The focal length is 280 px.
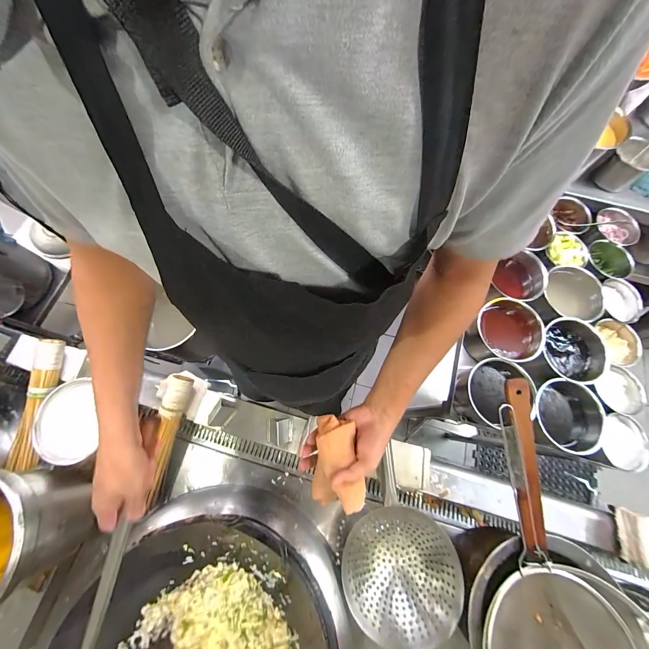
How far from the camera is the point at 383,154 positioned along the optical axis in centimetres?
16.1

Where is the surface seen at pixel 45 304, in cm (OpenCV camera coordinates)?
(-124.5, -9.0, 125.5)

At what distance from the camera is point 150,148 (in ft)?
0.538

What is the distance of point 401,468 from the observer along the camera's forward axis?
2.061ft

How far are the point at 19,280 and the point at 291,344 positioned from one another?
4.607 ft

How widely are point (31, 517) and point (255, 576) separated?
374mm

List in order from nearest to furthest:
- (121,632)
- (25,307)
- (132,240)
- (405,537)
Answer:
(132,240), (121,632), (405,537), (25,307)

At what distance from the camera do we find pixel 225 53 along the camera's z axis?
0.126 metres

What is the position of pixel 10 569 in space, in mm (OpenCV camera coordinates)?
(-453, 354, 405)

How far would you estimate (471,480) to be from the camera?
65.0 cm

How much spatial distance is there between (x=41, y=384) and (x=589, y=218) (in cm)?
148.1

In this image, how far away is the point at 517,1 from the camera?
0.401 feet

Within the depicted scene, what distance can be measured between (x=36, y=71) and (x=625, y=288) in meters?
1.101

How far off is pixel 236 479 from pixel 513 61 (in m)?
1.055

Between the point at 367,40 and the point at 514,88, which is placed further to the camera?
the point at 514,88

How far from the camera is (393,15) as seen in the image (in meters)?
0.120

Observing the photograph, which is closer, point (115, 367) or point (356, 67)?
point (356, 67)

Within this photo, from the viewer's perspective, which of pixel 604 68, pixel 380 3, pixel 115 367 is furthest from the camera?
pixel 115 367

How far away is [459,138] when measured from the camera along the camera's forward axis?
0.160 m

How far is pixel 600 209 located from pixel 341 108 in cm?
107.6

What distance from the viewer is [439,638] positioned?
52.0 centimetres

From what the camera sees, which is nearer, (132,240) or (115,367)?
(132,240)

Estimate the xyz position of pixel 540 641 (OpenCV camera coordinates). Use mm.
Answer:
(358, 526, 466)
